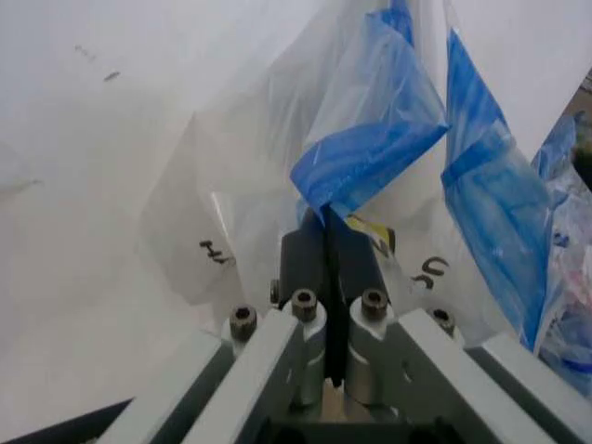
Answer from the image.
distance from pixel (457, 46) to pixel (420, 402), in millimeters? Roughly 222 mm
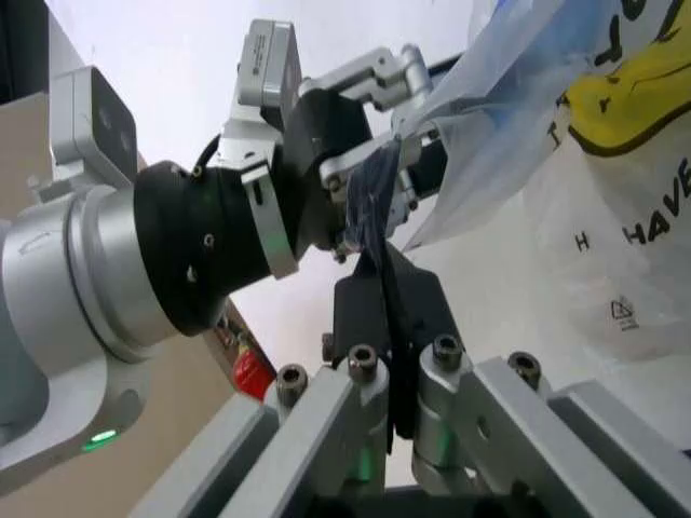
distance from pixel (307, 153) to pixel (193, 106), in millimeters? Roughly 603 mm
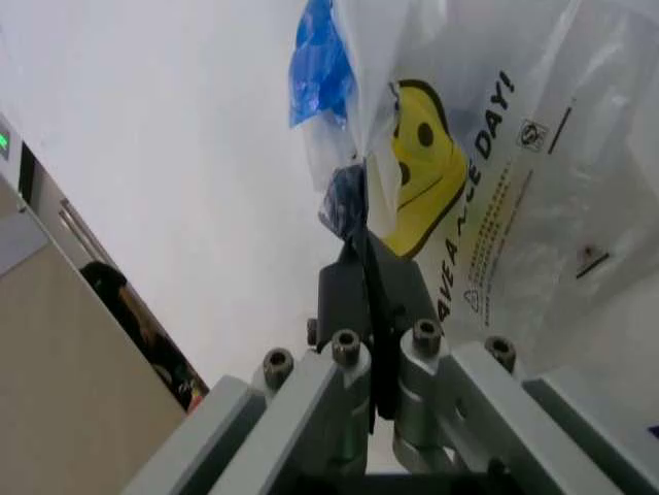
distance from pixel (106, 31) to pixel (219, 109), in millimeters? Roughly 240 mm
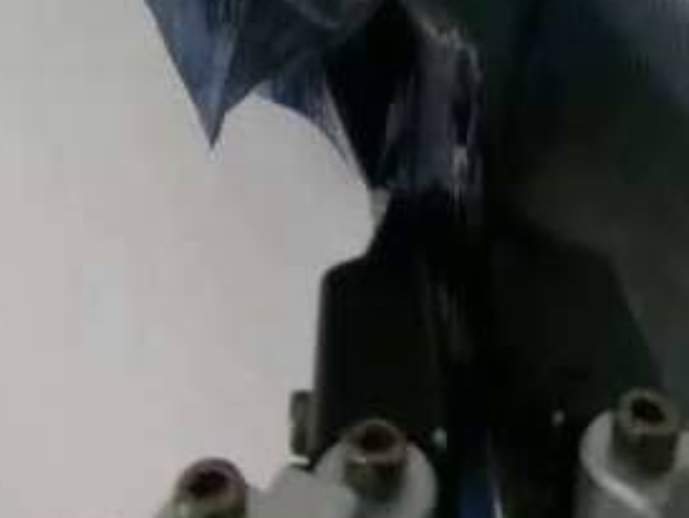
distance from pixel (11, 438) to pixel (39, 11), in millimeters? Roughly 103 mm
